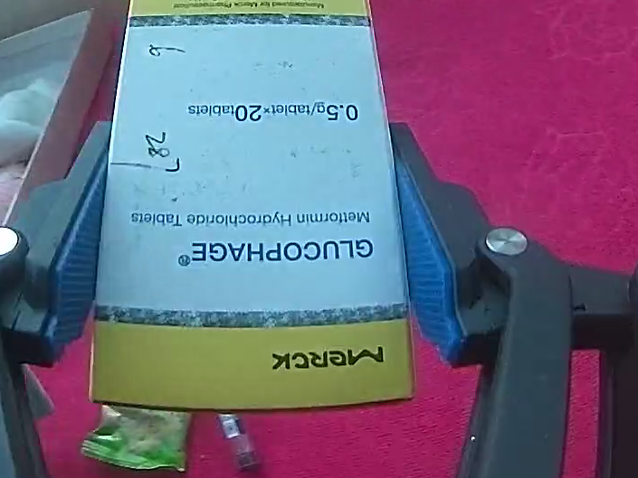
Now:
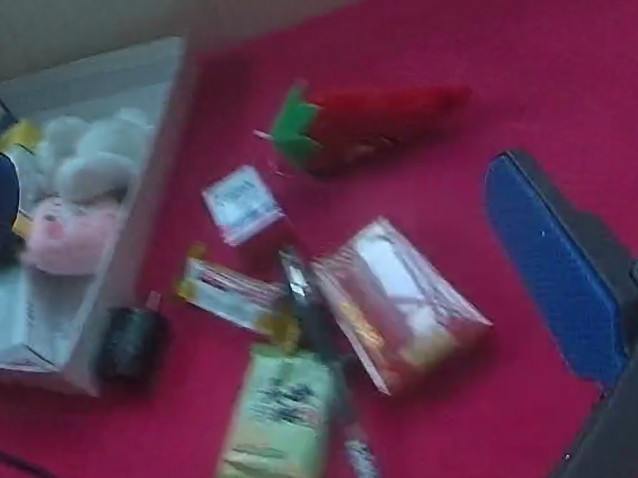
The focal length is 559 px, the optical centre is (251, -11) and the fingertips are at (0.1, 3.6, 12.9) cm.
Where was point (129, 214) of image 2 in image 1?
[30, 175]
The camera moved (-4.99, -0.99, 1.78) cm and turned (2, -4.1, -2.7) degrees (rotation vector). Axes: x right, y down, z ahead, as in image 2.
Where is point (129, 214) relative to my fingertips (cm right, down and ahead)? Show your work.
In image 1: (30, 175)
Lens distortion: too large to triangulate
Estimated depth ~ 31.4 cm
Right of the camera ~ -7.4 cm
Down from the camera ~ 13.7 cm
From the fingertips = (right, down, depth) - fingertips = (-7.4, 13.7, 31.4) - (0.1, 3.6, 12.9) = (-7.5, 10.1, 18.5) cm
Would the fingertips close on that exact spot? no
